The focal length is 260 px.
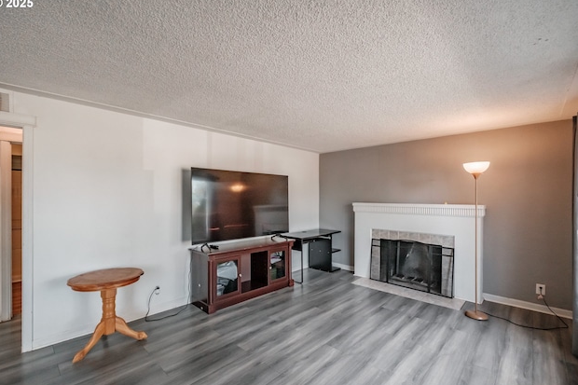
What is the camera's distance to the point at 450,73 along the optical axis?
1913 mm

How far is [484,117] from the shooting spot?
116 inches

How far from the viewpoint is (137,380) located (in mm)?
1920

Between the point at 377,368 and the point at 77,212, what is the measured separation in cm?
304

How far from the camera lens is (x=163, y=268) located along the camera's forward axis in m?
3.12

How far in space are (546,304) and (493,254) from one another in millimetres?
714

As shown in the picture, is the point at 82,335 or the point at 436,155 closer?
the point at 82,335

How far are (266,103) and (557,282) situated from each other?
386 centimetres

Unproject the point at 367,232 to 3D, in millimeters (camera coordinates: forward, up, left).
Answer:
(4311, -664, -1301)

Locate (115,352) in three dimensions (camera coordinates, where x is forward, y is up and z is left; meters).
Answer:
(2.26, -1.39, 1.51)

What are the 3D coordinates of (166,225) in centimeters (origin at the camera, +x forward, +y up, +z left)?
(315, -40, 148)

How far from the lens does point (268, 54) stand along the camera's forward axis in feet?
5.49

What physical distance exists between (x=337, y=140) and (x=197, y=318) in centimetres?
309

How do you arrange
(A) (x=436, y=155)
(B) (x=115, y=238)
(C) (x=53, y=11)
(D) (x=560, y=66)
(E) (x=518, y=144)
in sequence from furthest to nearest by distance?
1. (A) (x=436, y=155)
2. (E) (x=518, y=144)
3. (B) (x=115, y=238)
4. (D) (x=560, y=66)
5. (C) (x=53, y=11)

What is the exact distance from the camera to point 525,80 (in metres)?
2.01

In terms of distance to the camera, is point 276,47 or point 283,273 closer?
point 276,47

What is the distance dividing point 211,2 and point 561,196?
4.04 metres

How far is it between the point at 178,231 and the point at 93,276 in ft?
3.30

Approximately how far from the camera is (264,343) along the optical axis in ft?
7.91

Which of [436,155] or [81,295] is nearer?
[81,295]

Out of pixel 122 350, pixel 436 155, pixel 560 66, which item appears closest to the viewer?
pixel 560 66

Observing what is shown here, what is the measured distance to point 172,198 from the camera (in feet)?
10.5

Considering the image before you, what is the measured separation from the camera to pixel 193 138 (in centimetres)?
342
